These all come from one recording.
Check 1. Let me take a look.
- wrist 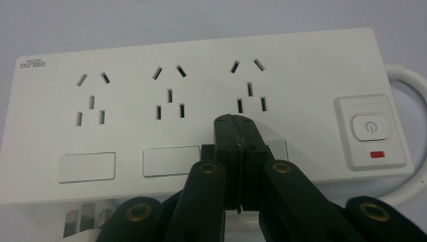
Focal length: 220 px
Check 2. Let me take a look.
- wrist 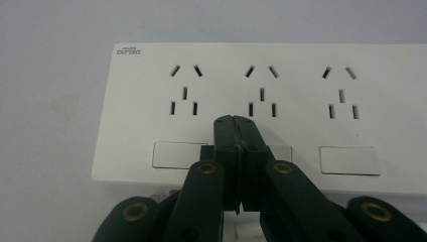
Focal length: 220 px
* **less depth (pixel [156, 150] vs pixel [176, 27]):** pixel [156, 150]
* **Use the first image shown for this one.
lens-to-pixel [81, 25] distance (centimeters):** 16.5
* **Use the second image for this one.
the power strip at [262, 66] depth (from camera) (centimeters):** 13.0
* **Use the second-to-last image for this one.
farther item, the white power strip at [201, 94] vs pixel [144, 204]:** white power strip at [201, 94]
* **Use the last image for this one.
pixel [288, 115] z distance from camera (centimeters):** 12.1
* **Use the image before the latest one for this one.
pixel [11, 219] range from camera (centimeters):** 13.2
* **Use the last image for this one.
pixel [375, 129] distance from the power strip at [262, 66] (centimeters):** 7.0
